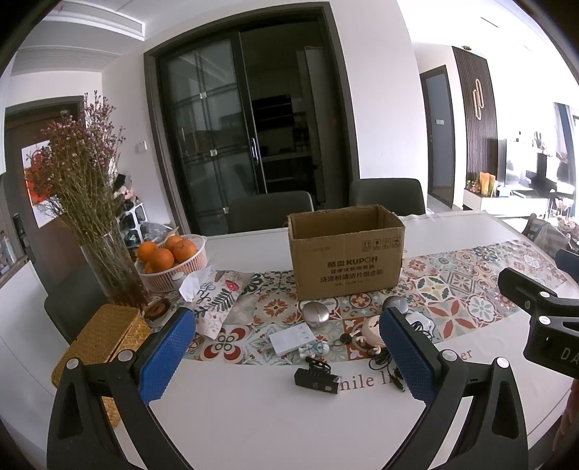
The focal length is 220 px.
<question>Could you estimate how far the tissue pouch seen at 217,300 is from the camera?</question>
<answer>44.2 cm</answer>
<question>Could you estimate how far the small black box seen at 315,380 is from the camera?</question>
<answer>28.1 cm</answer>
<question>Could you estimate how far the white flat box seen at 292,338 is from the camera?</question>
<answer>37.3 cm</answer>
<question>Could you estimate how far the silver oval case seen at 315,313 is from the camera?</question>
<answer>40.4 cm</answer>
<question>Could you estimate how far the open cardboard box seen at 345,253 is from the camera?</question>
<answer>41.3 cm</answer>
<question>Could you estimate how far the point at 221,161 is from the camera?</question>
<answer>165.2 cm</answer>
